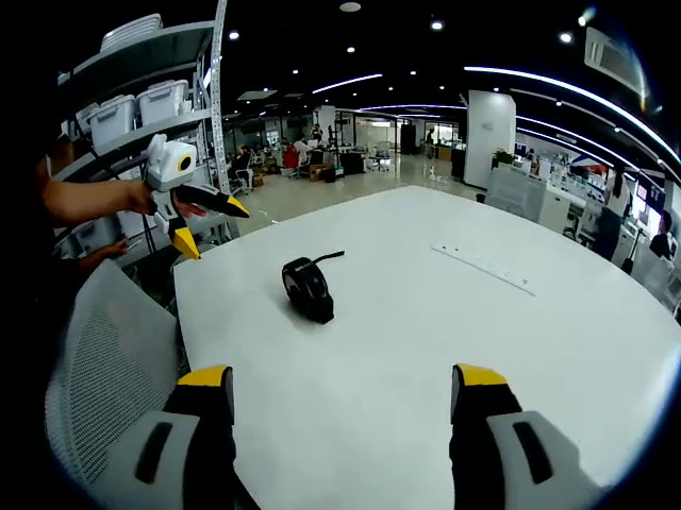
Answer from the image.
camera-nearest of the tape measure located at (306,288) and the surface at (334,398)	The surface at (334,398)
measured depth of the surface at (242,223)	110.5 in
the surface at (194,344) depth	11.5 in
